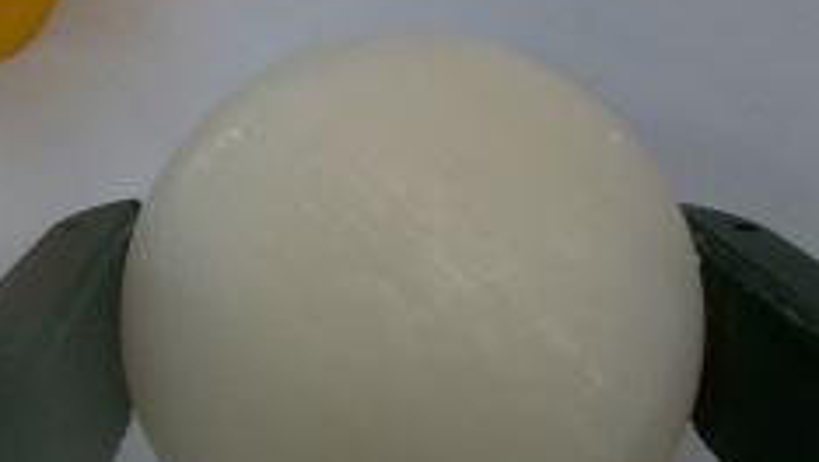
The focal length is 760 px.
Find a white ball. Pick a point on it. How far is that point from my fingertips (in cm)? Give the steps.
Where the fingertips would meet: at (395, 246), depth: about 11.2 cm
White ball: at (414, 285), depth: about 7.3 cm
Forward = object depth - fingertip depth = 7.3 - 11.2 = -3.9 cm
Right of the fingertips: about -0.1 cm
Down from the fingertips: about 0.1 cm
Straight-line distance = sqrt(forward^2 + right^2 + down^2) = sqrt((-3.9)^2 + (-0.1)^2 + 0.1^2) = 3.9 cm
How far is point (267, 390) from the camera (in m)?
0.074
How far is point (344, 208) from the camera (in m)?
0.075
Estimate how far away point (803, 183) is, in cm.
14.4
